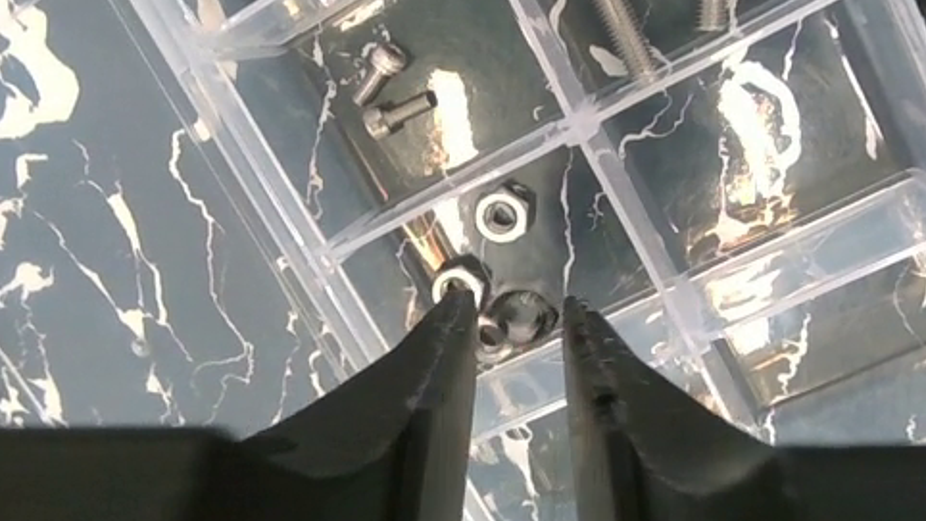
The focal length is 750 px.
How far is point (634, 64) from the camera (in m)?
0.174
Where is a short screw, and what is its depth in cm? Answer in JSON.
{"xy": [383, 120], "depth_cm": 18.7}
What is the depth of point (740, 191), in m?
0.186
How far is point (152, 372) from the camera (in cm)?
22.2
